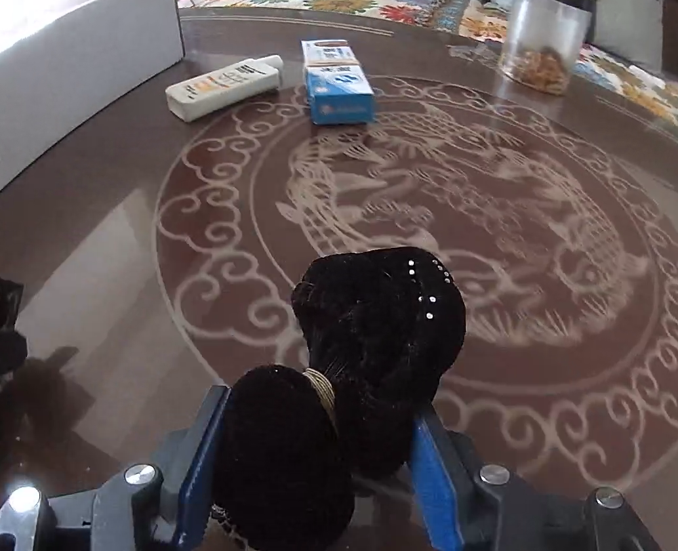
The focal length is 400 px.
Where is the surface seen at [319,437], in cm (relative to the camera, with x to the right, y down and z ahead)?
(-0.5, 4.1, 9.6)

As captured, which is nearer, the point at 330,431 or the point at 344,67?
the point at 330,431

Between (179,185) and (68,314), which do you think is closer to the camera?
(68,314)

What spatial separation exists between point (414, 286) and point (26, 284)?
0.199m

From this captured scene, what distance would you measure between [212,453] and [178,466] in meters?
0.012

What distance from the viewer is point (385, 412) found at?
0.327ft

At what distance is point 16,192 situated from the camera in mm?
222

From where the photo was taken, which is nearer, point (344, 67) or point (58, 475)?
point (58, 475)

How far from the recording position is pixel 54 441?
12.3 centimetres

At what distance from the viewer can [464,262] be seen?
0.193 meters

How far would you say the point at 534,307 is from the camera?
17.7cm

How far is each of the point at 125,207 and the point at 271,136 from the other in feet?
0.349

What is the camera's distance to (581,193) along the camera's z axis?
0.241m

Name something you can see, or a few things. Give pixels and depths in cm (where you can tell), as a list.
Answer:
- white bottle (225, 88): 27.1 cm
- table (110, 249): 18.9 cm
- clear jar (546, 33)
- black velvet bow (359, 361): 11.2 cm

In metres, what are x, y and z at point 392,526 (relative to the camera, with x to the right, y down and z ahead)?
(0.019, 0.084, 0.117)

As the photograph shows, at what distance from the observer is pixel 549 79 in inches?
13.65

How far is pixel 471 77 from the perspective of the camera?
350mm

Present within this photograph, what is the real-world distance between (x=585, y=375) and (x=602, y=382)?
0.035 ft
